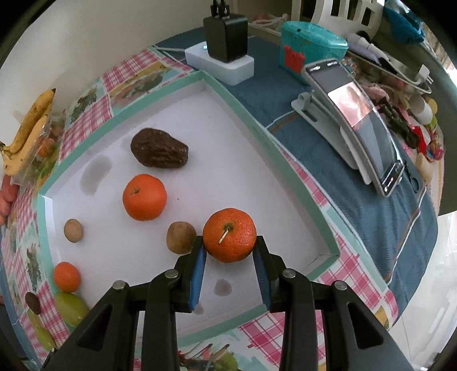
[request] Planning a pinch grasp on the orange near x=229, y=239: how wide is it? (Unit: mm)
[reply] I'd say 33 millimetres.
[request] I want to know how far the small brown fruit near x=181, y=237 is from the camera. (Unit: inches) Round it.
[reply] Its depth is about 5 inches.
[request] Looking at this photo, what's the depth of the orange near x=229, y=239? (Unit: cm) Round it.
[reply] The depth is 10 centimetres.
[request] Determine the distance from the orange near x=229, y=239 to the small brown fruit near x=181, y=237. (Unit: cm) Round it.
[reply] That's roughly 4 centimetres.
